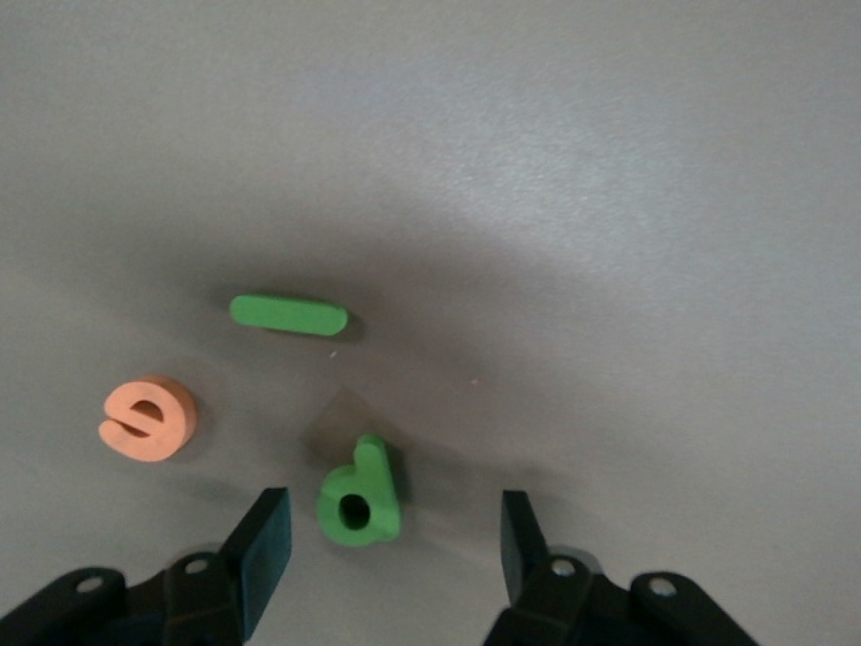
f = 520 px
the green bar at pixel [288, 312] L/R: Left.
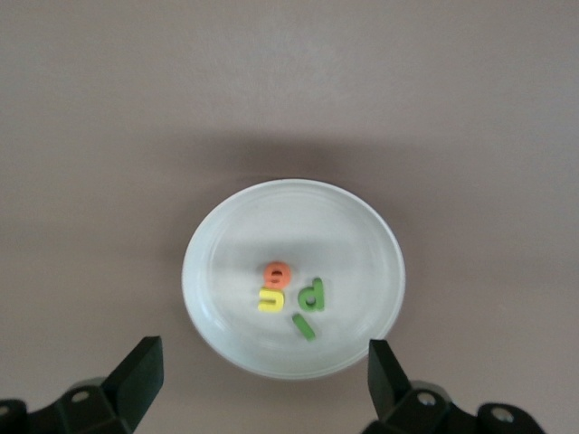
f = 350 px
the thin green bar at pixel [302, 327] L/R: Right.
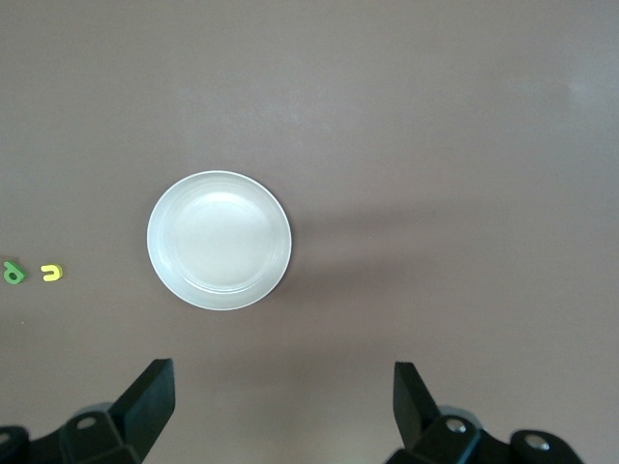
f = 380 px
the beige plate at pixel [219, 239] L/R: Left.
